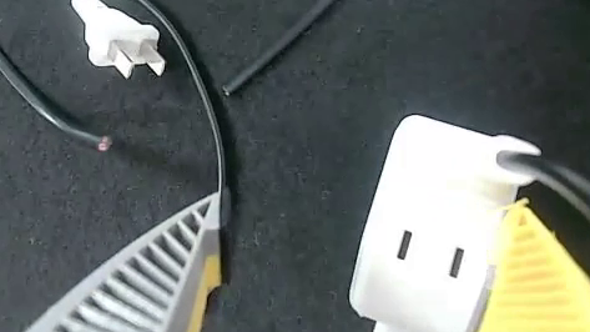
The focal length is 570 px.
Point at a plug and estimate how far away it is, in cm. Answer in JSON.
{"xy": [124, 43], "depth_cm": 19.4}
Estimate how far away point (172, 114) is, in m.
0.194
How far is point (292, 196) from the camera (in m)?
0.168
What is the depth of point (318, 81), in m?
0.176
